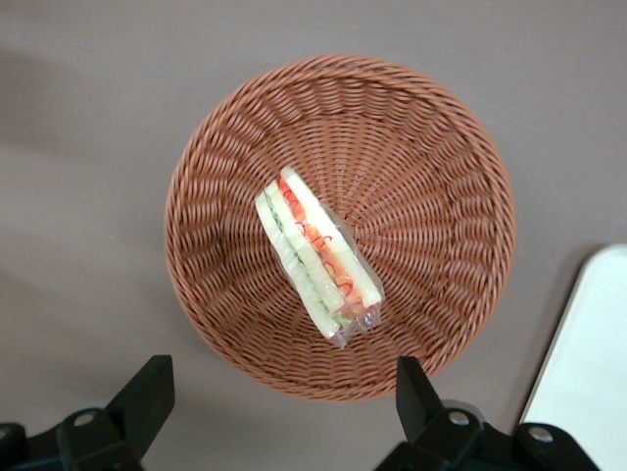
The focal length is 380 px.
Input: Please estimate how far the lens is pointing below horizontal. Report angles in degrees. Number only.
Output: 81
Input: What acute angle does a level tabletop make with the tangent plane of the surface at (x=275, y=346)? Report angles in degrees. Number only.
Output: 60
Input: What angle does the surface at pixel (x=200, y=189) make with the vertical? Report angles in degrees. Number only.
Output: 31
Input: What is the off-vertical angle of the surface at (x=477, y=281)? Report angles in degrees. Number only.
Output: 30
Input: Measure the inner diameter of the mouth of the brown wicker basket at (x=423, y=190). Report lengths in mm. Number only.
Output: 274
